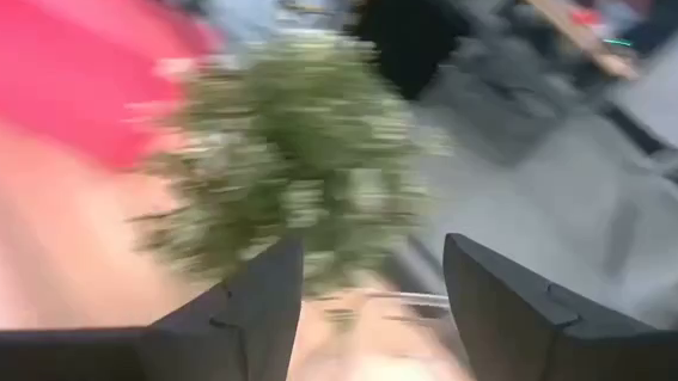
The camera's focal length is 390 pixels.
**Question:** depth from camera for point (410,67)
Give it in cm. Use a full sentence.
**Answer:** The range from the camera to point (410,67) is 227 centimetres.

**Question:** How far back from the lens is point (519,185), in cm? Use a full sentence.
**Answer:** The distance between the lens and point (519,185) is 246 centimetres.

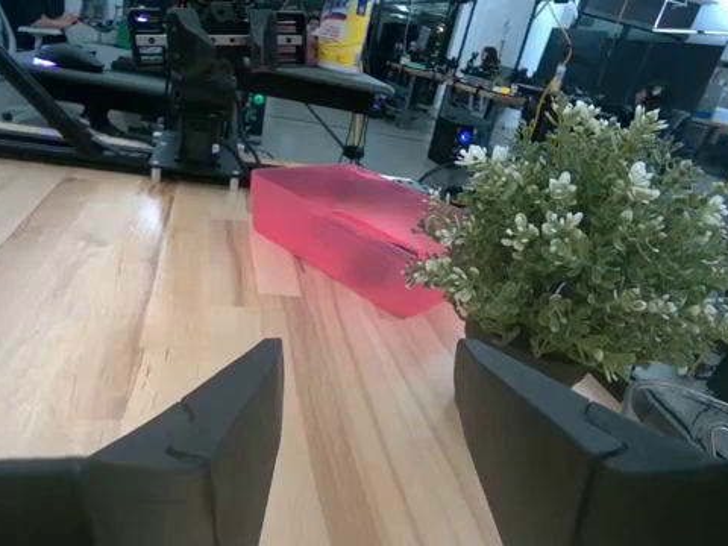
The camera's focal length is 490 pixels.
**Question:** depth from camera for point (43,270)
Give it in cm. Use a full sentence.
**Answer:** The range from the camera to point (43,270) is 40 centimetres.

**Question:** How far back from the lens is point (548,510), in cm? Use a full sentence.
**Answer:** The distance between the lens and point (548,510) is 7 centimetres.

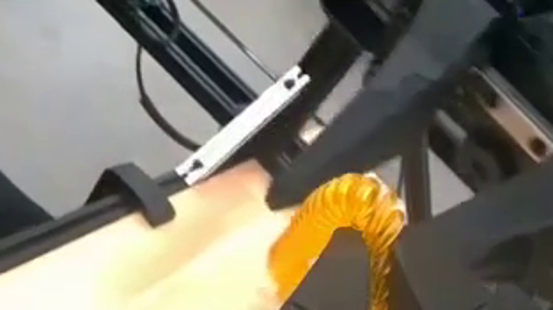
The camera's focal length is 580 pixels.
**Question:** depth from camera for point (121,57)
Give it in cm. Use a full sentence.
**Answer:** The range from the camera to point (121,57) is 225 centimetres.

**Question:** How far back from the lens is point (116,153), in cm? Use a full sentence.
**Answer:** The distance between the lens and point (116,153) is 182 centimetres.

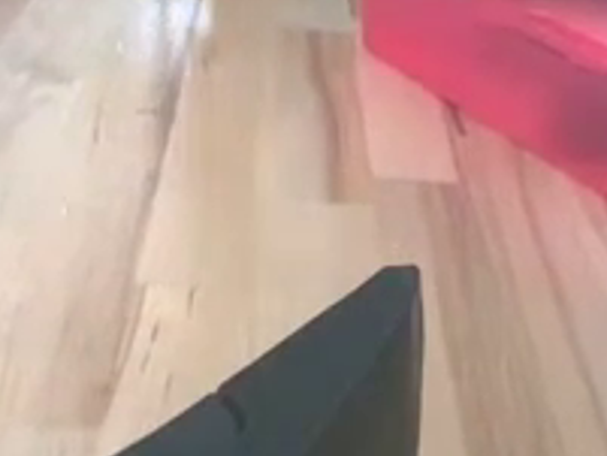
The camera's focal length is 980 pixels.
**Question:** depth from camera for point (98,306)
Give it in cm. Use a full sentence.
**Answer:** The range from the camera to point (98,306) is 37 centimetres.

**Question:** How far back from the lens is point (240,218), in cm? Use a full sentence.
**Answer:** The distance between the lens and point (240,218) is 42 centimetres.

